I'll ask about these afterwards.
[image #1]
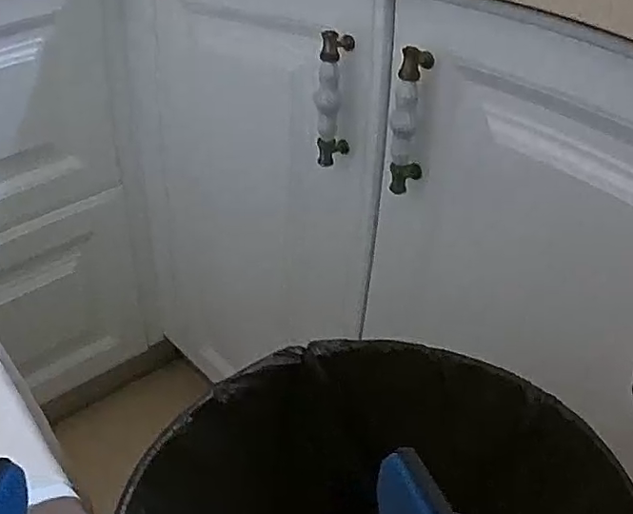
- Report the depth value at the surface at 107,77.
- ~27.2 in
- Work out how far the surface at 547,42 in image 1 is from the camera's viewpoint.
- ~13.5 in
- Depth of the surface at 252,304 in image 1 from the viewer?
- ~28.4 in
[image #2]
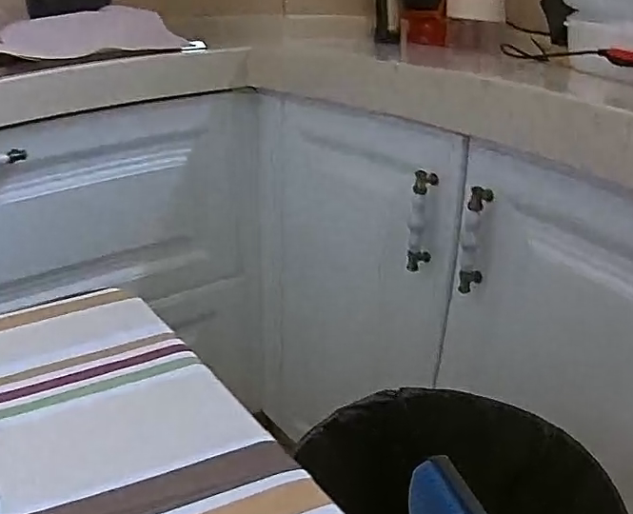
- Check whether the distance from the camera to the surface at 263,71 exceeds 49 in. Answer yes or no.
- no
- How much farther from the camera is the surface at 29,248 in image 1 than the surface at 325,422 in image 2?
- 10.3 in
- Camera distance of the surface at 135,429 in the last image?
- ~13.1 in
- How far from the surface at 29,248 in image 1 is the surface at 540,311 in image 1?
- ~24.6 in
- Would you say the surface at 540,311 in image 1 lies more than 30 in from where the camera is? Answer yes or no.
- no
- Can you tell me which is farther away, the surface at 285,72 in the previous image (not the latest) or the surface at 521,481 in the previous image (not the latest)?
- the surface at 285,72 in the previous image (not the latest)
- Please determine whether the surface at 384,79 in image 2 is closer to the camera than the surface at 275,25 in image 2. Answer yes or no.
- yes
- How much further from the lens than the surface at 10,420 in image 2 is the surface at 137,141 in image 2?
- ~18.1 in
